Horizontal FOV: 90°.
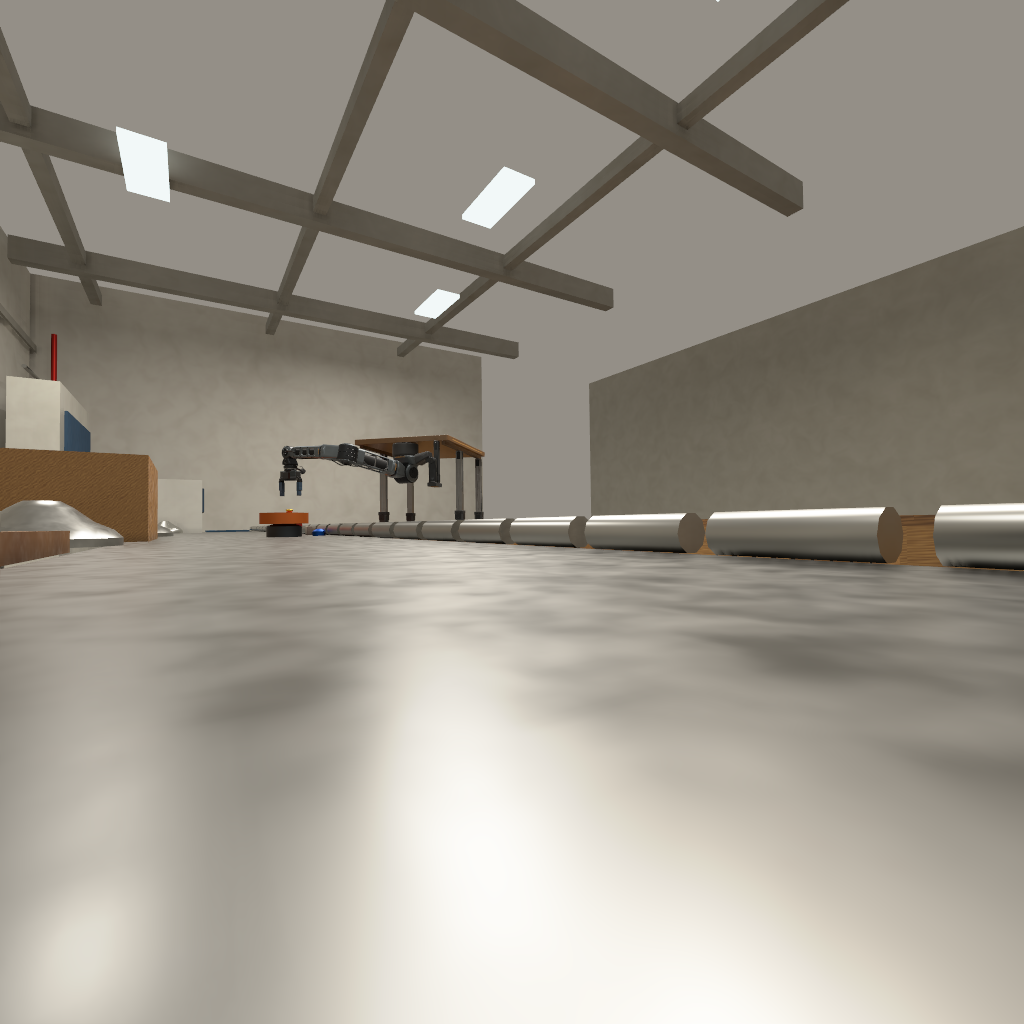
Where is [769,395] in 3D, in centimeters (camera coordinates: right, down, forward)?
(495.6, -224.2, 985.9)

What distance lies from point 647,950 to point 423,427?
37.335ft

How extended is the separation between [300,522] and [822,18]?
16.181 feet

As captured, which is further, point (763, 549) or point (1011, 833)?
point (763, 549)

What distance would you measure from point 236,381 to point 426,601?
1041.7 cm

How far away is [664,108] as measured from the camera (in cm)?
448.4

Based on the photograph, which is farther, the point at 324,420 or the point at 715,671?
the point at 324,420

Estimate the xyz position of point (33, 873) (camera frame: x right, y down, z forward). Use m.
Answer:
(-0.073, 0.055, 0.079)

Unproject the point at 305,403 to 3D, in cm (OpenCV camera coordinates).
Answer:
(-396.6, -208.4, 983.9)

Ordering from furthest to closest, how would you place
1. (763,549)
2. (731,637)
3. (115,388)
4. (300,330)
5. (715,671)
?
(300,330) → (115,388) → (763,549) → (731,637) → (715,671)

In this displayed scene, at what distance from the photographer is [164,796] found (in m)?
0.101

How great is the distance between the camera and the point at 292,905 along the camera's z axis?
0.071 metres

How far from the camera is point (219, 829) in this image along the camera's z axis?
8.9 cm

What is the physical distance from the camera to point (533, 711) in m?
0.144

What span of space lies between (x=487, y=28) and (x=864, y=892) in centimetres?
489.0

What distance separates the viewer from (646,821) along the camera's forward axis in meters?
0.090

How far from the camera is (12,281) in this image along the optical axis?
7.007 meters

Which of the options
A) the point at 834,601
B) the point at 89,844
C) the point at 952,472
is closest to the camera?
the point at 89,844

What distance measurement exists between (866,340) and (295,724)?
10593 mm

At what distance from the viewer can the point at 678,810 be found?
93mm

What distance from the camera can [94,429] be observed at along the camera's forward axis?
813.9 centimetres

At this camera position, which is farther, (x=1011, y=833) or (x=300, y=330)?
(x=300, y=330)

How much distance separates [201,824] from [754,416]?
445.15 inches
